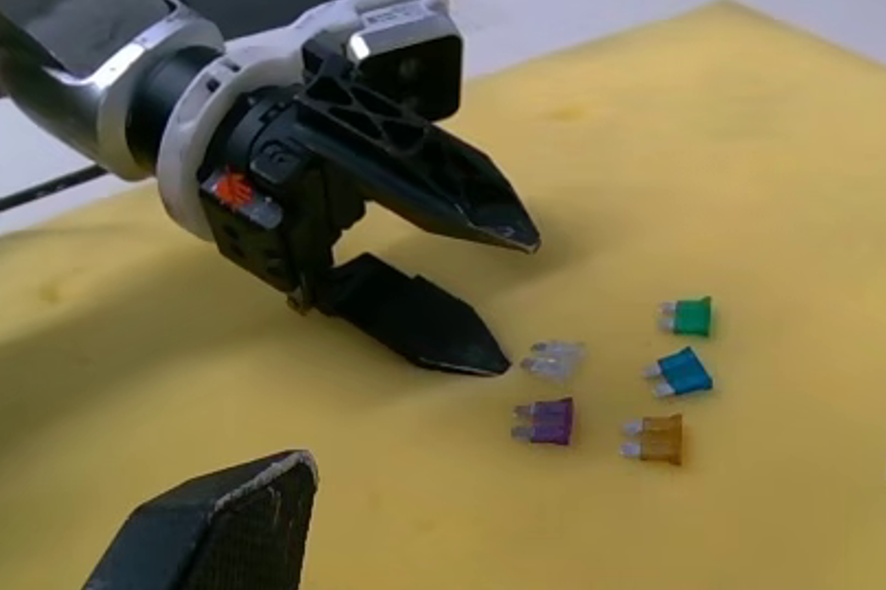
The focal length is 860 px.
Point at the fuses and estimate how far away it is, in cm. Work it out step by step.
Position in the image: (654, 439)
Edge pixels: (623, 439), (683, 439)
Span in pixels = 683 - 623 = 60 px
Physical span ≈ 1.9 cm
Depth = focal length · physical span / span in pixels = 860 · 1.9 / 60 = 27.2 cm
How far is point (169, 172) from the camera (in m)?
0.272
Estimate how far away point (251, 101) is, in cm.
27.0
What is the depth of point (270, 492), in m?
0.089
